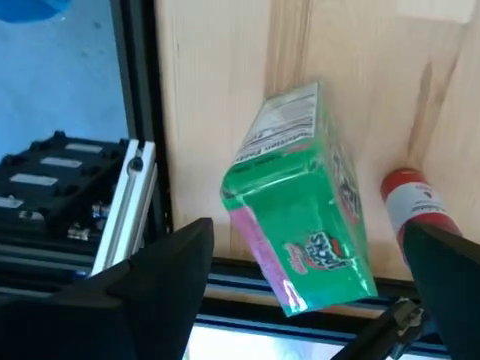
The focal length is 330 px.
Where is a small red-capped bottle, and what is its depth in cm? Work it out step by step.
Position in the image: (410, 198)
Opposite edges: (389, 215), (439, 198)
Size in the image = √((439 − 389)² + (215 − 198)²) = 53 px
Real size ≈ 3.3 cm
Depth = focal length × real size / size in the image = 330 × 3.3 / 53 = 20.5 cm
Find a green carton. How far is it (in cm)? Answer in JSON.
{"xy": [288, 189], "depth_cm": 11.5}
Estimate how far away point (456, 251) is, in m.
0.08
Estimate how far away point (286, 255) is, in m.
0.13
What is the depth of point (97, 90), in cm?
109.2
